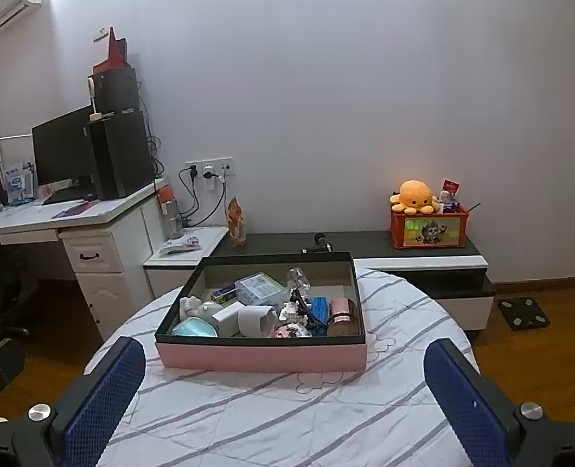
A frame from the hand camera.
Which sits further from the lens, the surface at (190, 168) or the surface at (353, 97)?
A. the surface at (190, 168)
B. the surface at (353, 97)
A. the surface at (190, 168)
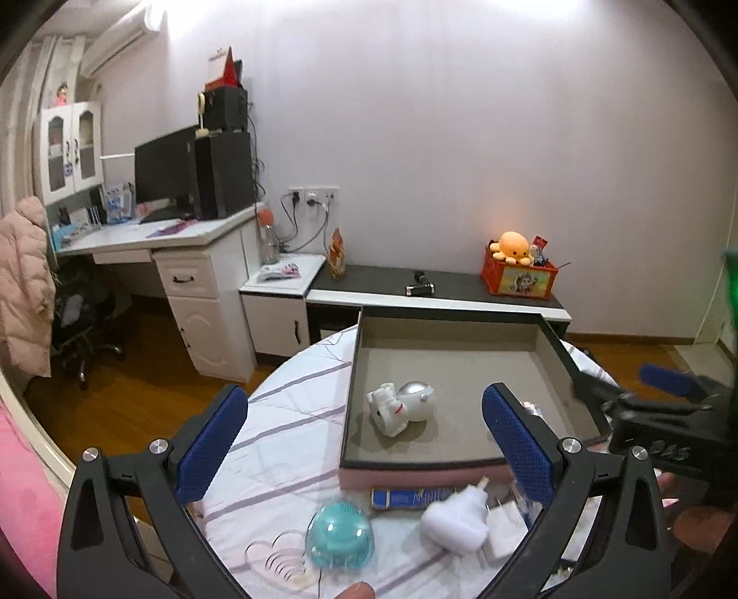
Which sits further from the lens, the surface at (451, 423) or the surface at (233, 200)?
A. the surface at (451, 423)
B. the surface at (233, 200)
B. the surface at (233, 200)
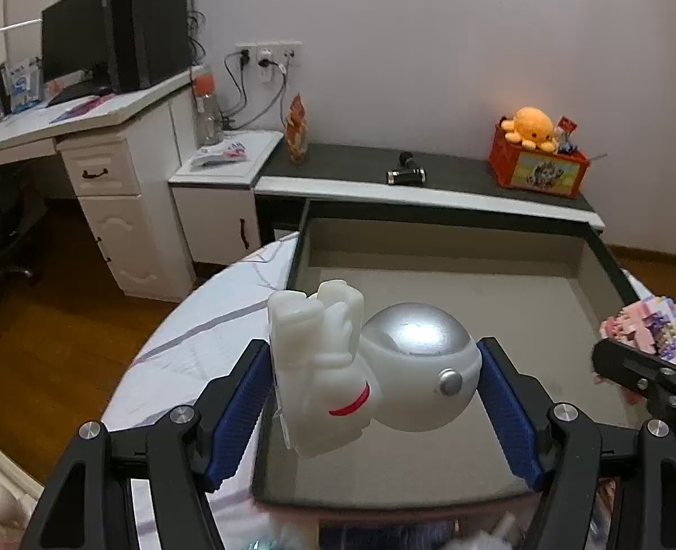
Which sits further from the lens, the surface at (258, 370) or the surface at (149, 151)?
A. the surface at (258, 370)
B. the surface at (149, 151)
B. the surface at (149, 151)
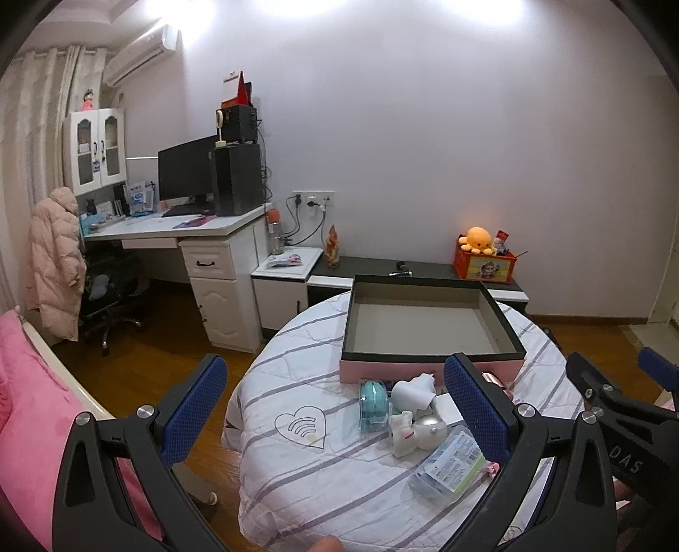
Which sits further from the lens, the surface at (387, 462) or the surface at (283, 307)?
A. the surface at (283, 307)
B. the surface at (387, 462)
A. the surface at (283, 307)
